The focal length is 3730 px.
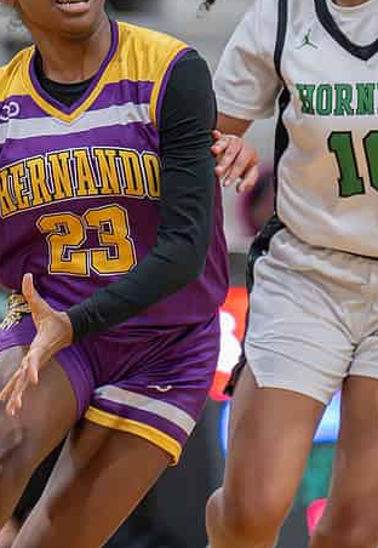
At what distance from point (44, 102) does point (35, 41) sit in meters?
0.23

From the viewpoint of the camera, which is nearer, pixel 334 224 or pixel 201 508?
pixel 334 224

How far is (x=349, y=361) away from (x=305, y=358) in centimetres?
14

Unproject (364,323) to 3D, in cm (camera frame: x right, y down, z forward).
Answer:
(34, 10, 730)

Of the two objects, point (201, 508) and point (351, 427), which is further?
point (201, 508)

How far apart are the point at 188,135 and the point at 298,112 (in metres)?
0.24

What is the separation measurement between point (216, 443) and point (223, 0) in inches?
532

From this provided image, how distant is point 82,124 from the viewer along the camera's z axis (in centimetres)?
726

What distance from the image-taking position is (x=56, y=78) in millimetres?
7453

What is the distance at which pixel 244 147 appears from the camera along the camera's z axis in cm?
718

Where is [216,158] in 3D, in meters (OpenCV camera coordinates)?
(0.05, -0.23, 7.32)

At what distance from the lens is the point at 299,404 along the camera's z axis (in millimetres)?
7166

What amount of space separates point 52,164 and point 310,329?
1.95ft

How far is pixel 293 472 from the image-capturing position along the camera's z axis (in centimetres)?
711

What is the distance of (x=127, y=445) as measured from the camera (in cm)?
726

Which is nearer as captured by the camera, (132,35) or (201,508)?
(132,35)

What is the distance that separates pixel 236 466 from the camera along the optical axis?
718 centimetres

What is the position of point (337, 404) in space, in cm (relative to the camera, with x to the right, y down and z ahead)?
(51, 45, 1288)

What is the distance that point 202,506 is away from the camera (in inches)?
518

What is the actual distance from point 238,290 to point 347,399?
571 centimetres

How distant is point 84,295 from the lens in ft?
23.9
